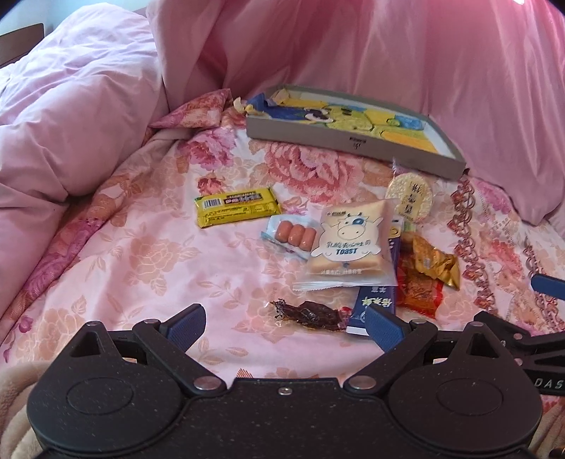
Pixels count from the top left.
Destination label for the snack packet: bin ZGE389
Let me know the depth of the small sausage pack at pixel column 293, row 236. Report lengths in m. Roughly 0.313 m.
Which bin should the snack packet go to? The snack packet should go to bin ZGE389.
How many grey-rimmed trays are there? Just one.
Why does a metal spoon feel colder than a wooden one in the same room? Metal conducts heat away from your hand faster than wood does.
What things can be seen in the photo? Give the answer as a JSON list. ["grey-rimmed tray", "yellow packet", "toast packet", "small sausage-like pack", "round pale snack packet", "dark blue packet", "red packet", "gold-brown packet", "dark snack in clear wrap", "floral cloth", "pink fabric", "black gripper"]
How far does the dark dried-fruit wrap at pixel column 311, row 314 lie from the point of view of this shot (m)? Roughly 0.240 m.
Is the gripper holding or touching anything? The gripper's jaws are open and don't seem to be holding anything.
